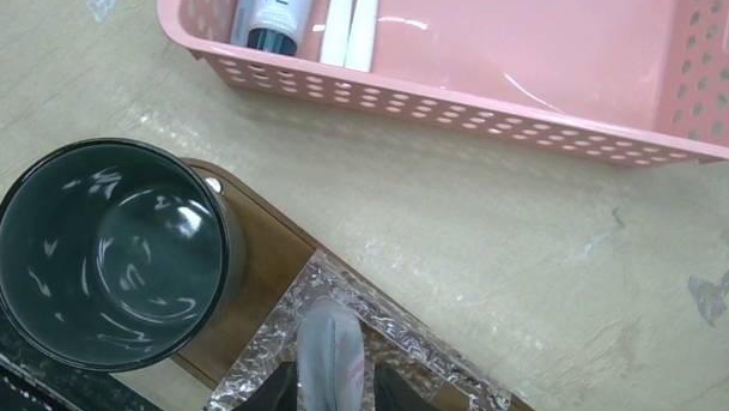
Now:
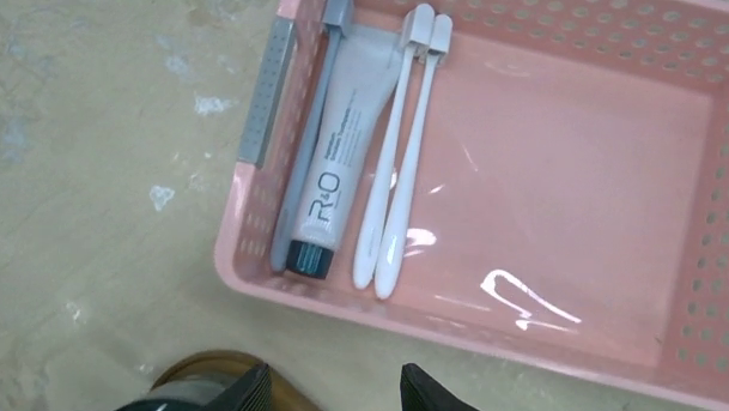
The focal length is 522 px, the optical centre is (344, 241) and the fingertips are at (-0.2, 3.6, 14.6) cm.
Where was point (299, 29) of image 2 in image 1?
out of view
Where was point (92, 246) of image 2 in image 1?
[26, 64]
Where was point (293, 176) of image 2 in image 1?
out of view
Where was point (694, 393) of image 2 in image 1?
[694, 139]
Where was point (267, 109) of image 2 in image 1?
out of view
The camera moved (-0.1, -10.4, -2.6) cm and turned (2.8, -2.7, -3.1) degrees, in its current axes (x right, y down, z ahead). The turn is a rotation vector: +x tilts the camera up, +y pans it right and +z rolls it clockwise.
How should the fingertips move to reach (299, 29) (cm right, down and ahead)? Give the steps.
In image 1: out of view, so can't triangulate
Depth by eye ≈ 28.7 cm
Right of the camera = (x - centre x) × depth / focal length = (299 - 344) × 28.7 / 522 = -2.5 cm
Down from the camera = (y - centre y) × depth / focal length = (29 - 241) × 28.7 / 522 = -11.7 cm
From the fingertips = (right, down, depth) - fingertips = (-2.5, -11.7, 28.7) - (-0.2, 3.6, 14.6) = (-2.3, -15.3, 14.1) cm
Would the fingertips close on that exact spot? no
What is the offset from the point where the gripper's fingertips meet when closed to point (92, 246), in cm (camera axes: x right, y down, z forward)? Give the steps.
In image 1: (26, 64)
Lens distortion: small
Without the rotation = (26, 64) rotated by (-2.8, 2.7, 3.1) degrees = (72, 81)
Parallax in y = 81 - 246 = -165 px
Pixels from centre = 81 - 241 = -160 px
Depth = (focal length × move down - pixels from centre × move ahead) / parallax = (522 × (-10.4) - (-160) × (-2.6)) / (-165) = (-5428.8 - 416) / (-165) = -5844.8 / (-165) = 35.4 cm
Right of the camera ≈ -17.3 cm
Down from the camera ≈ 0.3 cm
From the fingertips = (right, down, depth) - fingertips = (-17.3, 0.3, 35.4) - (-0.2, 3.6, 14.6) = (-17.1, -3.3, 20.8) cm
Would the fingertips close on that exact spot? no
